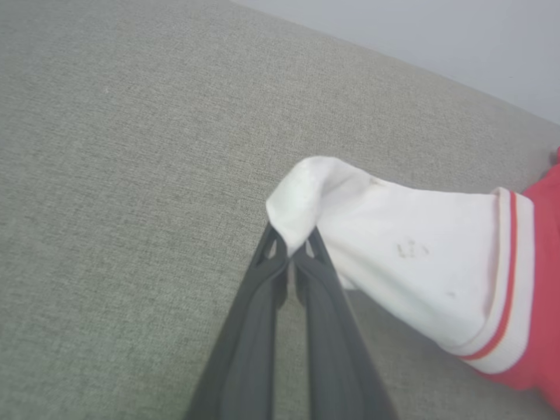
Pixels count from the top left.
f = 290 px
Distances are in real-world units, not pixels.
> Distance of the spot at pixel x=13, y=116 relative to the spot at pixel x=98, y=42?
102 mm.
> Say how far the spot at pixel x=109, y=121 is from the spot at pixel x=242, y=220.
116 mm.
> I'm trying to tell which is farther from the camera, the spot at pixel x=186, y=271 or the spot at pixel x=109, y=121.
The spot at pixel x=109, y=121.
